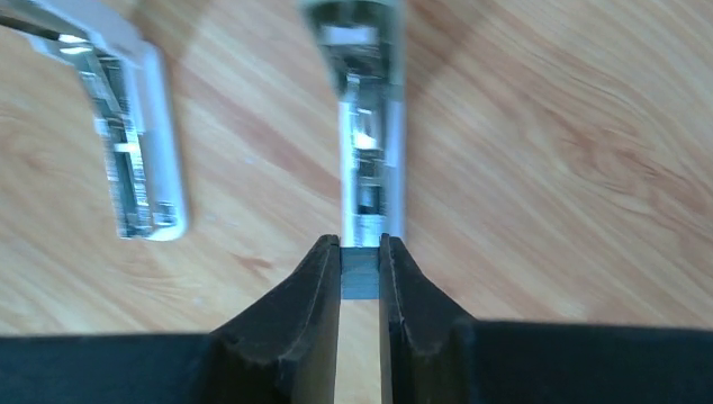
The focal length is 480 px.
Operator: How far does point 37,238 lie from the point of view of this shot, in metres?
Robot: 0.283 m
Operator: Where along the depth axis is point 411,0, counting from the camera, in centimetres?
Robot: 22.6 cm
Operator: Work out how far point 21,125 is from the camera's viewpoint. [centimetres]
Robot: 26.3 cm
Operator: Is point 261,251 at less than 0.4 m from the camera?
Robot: yes
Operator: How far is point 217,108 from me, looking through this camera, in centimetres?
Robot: 25.0 cm
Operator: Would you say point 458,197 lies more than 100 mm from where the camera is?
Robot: yes
